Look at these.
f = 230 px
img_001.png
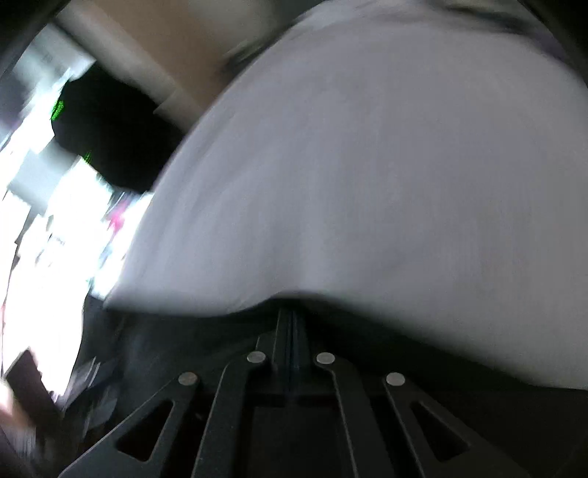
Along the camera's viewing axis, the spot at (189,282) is 16.1 cm out.
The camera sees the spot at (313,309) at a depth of 10.9 cm.
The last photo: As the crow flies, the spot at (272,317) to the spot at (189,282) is 7.8 cm.
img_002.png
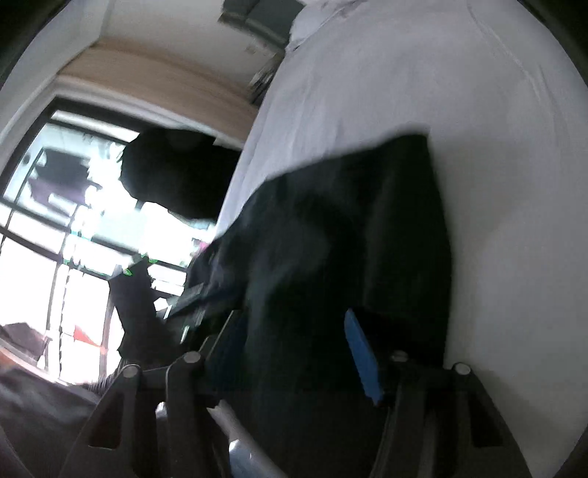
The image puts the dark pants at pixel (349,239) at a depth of 15.3 cm.
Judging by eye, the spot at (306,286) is 16.1 cm from the camera.
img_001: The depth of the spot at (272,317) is 12.6 cm.
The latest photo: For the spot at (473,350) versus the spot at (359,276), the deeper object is the spot at (359,276).
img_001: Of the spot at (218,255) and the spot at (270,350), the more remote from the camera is the spot at (218,255).
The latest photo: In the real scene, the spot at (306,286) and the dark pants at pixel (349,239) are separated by 4.5 cm, point to point.
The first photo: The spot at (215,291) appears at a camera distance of 14.8 cm.
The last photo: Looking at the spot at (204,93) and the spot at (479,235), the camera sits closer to the spot at (479,235).
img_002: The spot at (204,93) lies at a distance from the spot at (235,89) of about 33.8 cm.
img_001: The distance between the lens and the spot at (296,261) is 13.0 cm.
